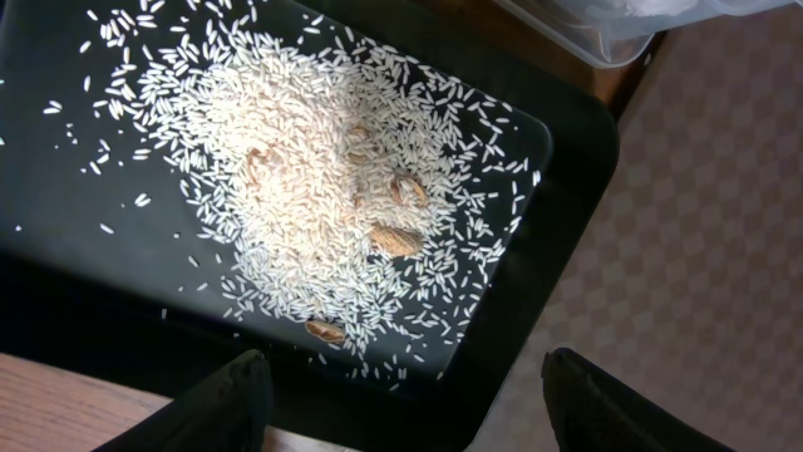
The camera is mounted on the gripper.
gap fingertips the black tray at (79, 325): 17.0 cm
